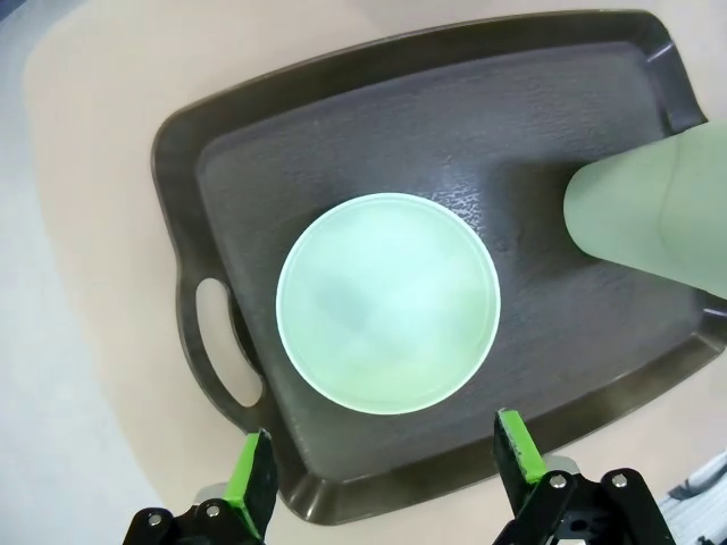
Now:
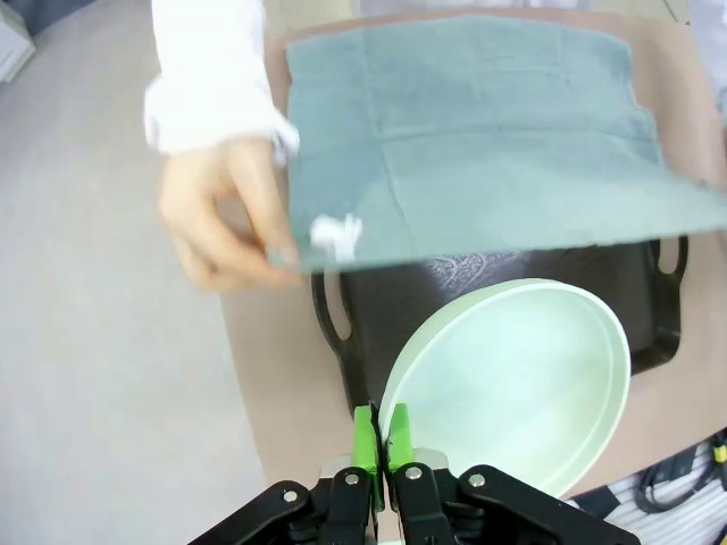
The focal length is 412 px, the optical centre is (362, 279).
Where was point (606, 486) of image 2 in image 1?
hidden
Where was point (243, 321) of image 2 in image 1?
[122, 386]
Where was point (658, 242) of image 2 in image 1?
hidden
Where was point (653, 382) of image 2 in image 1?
[699, 377]
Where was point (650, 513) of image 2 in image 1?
[684, 500]
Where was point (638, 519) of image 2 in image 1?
[672, 508]
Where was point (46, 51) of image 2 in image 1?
out of view
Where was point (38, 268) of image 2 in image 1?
out of view
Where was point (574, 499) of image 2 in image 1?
hidden
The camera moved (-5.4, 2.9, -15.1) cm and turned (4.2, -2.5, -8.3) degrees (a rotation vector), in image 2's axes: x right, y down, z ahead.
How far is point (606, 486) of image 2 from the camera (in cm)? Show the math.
Match in image 1: hidden, so can't triangulate
Estimated depth ≈ 56.3 cm
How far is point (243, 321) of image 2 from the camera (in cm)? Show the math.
Match in image 1: (122, 386)
Lens distortion: too large to triangulate
Estimated depth ≈ 41.8 cm
